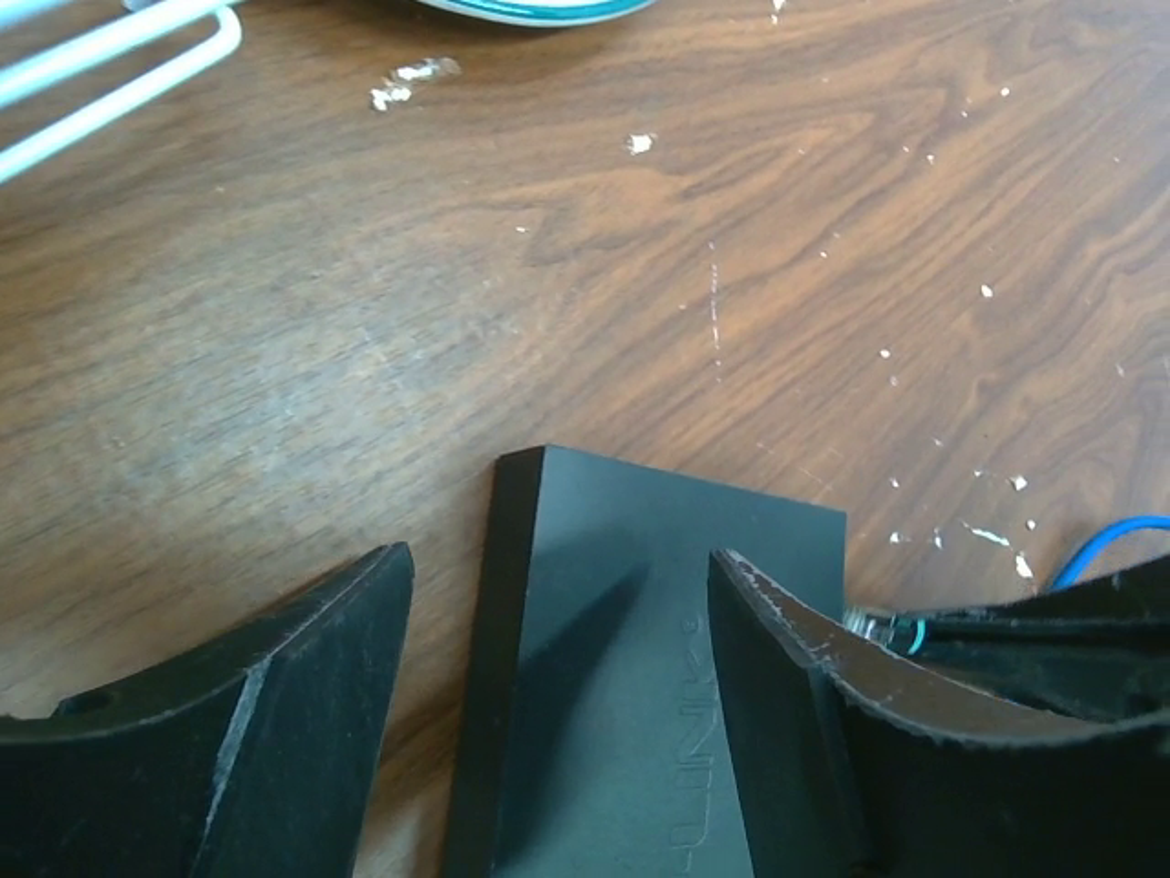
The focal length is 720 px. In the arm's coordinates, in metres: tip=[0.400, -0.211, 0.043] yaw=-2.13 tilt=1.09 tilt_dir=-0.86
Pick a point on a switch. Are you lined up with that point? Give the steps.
Switch: pixel (640, 695)
Spot straight below the gripper: (546, 562)
Offset right in the image: about 0.025 m
Offset up in the image: about -0.030 m
Image right, in the arm's axes = (cos(yaw), sin(yaw)) = (cos(-2.13), sin(-2.13)) = (-0.531, -0.848)
Image up, in the arm's axes = (-sin(yaw), cos(yaw)) = (0.848, -0.531)
Move = offset right * image right + offset up * image up = 0.025 * (-0.531, -0.848) + (-0.030) * (0.848, -0.531) = (-0.039, -0.005) m
Goal = tip + move = (0.400, -0.211) + (-0.039, -0.005) = (0.361, -0.216) m
Distance to move = sqrt((-0.039)^2 + (-0.005)^2) = 0.039 m
Lined up (within 0.02 m)? 0.039 >= 0.02, so no
